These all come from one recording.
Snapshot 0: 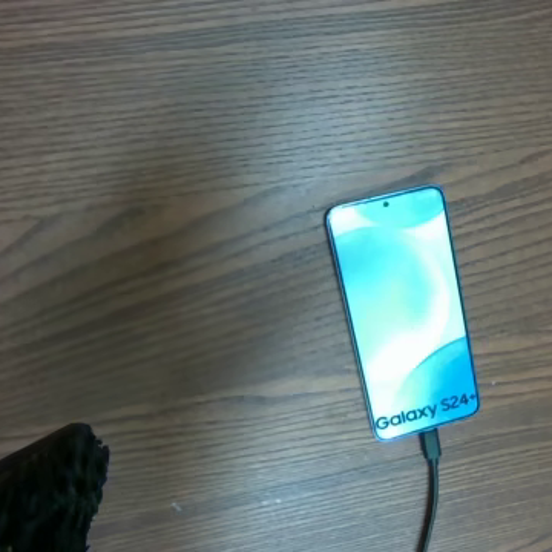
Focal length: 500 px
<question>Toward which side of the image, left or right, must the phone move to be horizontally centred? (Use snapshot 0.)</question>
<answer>left</answer>
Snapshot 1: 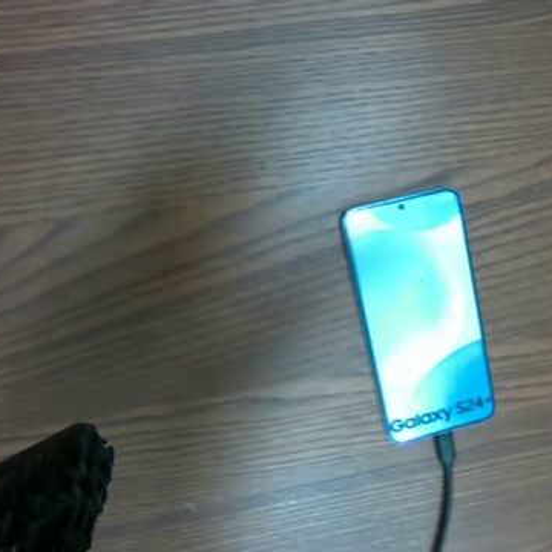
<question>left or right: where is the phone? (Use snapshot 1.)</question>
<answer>right</answer>
